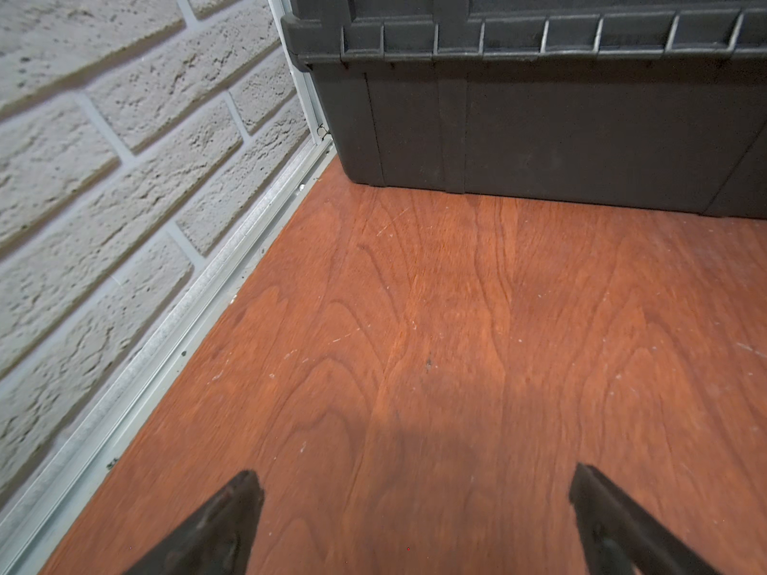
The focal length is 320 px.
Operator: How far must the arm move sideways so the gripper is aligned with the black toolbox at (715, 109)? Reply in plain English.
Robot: I'd say 6.1in to the right.
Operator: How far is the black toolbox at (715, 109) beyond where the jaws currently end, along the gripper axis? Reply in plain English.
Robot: Around 5.1in to go.
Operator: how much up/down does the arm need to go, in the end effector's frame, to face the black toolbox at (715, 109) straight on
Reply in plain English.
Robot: Around 3.6in up, I think.
